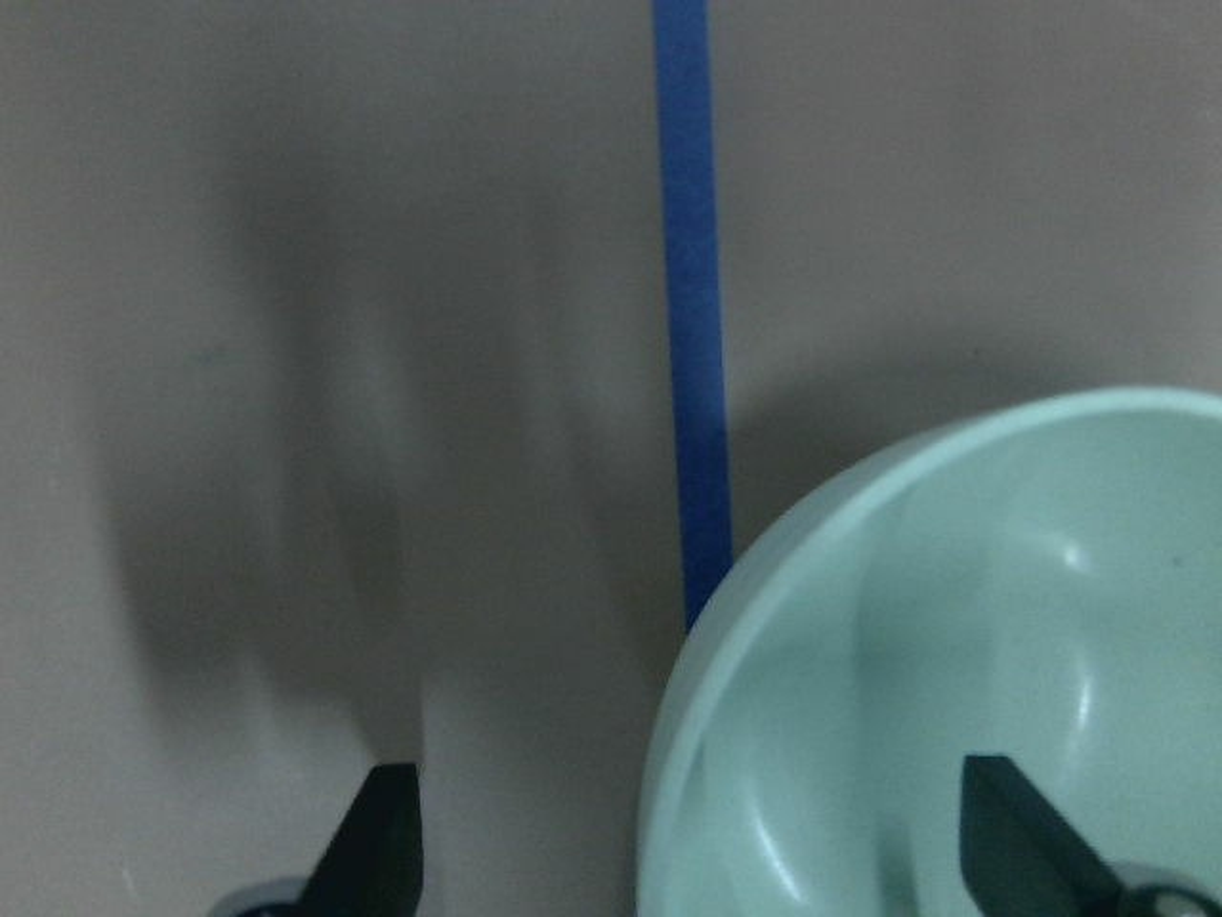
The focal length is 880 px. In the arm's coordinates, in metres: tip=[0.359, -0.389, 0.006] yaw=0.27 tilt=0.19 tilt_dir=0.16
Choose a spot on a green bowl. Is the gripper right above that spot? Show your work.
Green bowl: at (1003, 583)
Spot straight below the gripper: (684, 778)
Error right in the picture ≈ 0.059 m
Error up in the picture ≈ 0.033 m
Picture right, in the arm's axes = (cos(yaw), sin(yaw)) = (cos(0.27), sin(0.27)) = (0.964, 0.267)
Picture up, in the arm's axes = (-sin(yaw), cos(yaw)) = (-0.267, 0.964)
Move = error right × picture right + error up × picture up = 0.059 × (0.964, 0.267) + 0.033 × (-0.267, 0.964) = (0.048, 0.048) m
Target = tip + move = (0.359, -0.389) + (0.048, 0.048) = (0.407, -0.341) m
Length of the move = √(0.048² + 0.048²) = 0.068 m
Lined up (within 0.02 m)? 0.068 ≥ 0.02, so no
